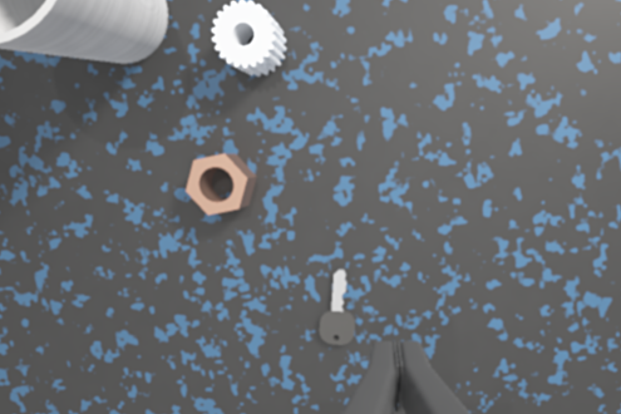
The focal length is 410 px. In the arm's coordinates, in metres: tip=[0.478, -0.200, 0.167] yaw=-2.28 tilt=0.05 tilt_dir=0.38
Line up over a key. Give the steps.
Key: at (338, 315)
Spot straight below the gripper: (394, 286)
Error right in the picture ≈ -0.035 m
Error up in the picture ≈ -0.019 m
Picture right, in the arm's axes = (cos(yaw), sin(yaw)) = (cos(-2.28), sin(-2.28)) = (-0.651, -0.759)
Picture up, in the arm's axes = (-sin(yaw), cos(yaw)) = (0.759, -0.651)
Move = error right × picture right + error up × picture up = -0.035 × (-0.651, -0.759) + (-0.019) × (0.759, -0.651) = (0.008, 0.039) m
New position = tip + move = (0.478, -0.200) + (0.008, 0.039) = (0.486, -0.161) m
Distance to move = √(0.008² + 0.039²) = 0.040 m
Lined up before moving (within 0.02 m)? 0.040 ≥ 0.02, so no
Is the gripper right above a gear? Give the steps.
Gear: at (241, 31)
Spot straight below the gripper: (394, 286)
Error right in the picture ≈ -0.086 m
Error up in the picture ≈ 0.148 m
Picture right, in the arm's axes = (cos(yaw), sin(yaw)) = (cos(-2.28), sin(-2.28)) = (-0.651, -0.759)
Picture up, in the arm's axes = (-sin(yaw), cos(yaw)) = (0.759, -0.651)
Move = error right × picture right + error up × picture up = -0.086 × (-0.651, -0.759) + 0.148 × (0.759, -0.651) = (0.168, -0.031) m
New position = tip + move = (0.478, -0.200) + (0.168, -0.031) = (0.646, -0.231) m
Distance to move = √(0.168² + (-0.031)²) = 0.171 m
Lined up (within 0.02 m)? 0.171 ≥ 0.02, so no
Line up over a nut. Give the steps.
Nut: at (206, 188)
Spot straight below the gripper: (394, 286)
Error right in the picture ≈ -0.112 m
Error up in the picture ≈ 0.062 m
Picture right, in the arm's axes = (cos(yaw), sin(yaw)) = (cos(-2.28), sin(-2.28)) = (-0.651, -0.759)
Picture up, in the arm's axes = (-sin(yaw), cos(yaw)) = (0.759, -0.651)
Move = error right × picture right + error up × picture up = -0.112 × (-0.651, -0.759) + 0.062 × (0.759, -0.651) = (0.120, 0.045) m
New position = tip + move = (0.478, -0.200) + (0.120, 0.045) = (0.598, -0.155) m
Distance to move = √(0.120² + 0.045²) = 0.128 m
Lined up before moving (within 0.02 m)? 0.128 ≥ 0.02, so no
